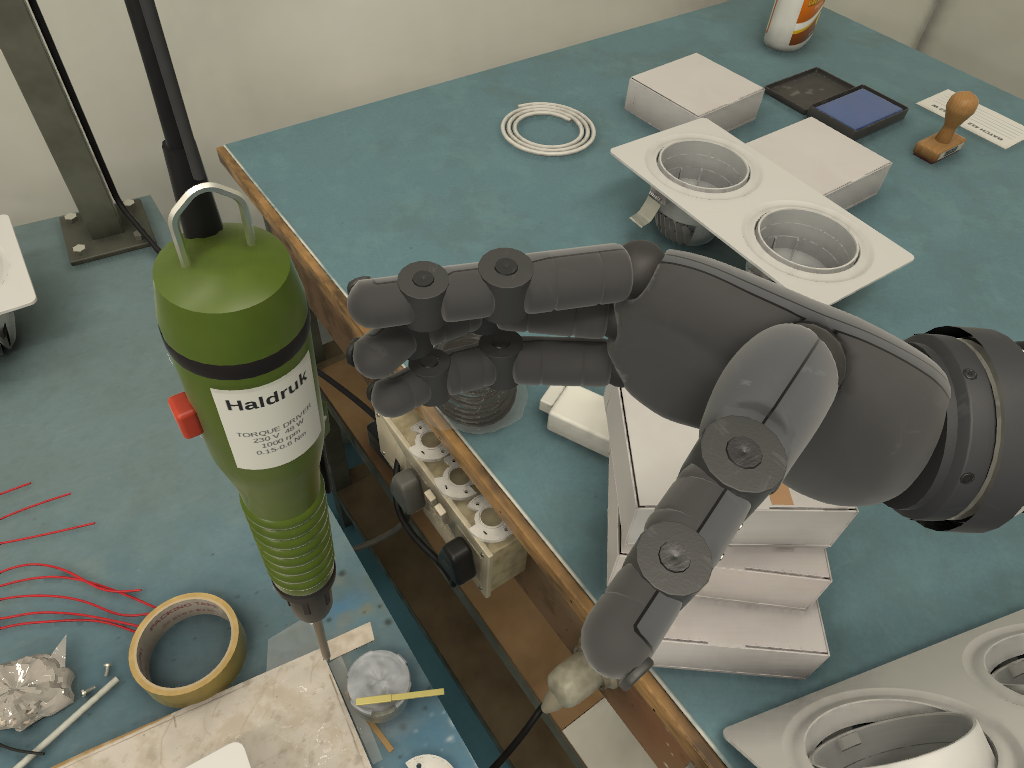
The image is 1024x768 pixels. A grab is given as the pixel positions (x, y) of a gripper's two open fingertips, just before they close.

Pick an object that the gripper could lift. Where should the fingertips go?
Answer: [[383, 640], [406, 735]]

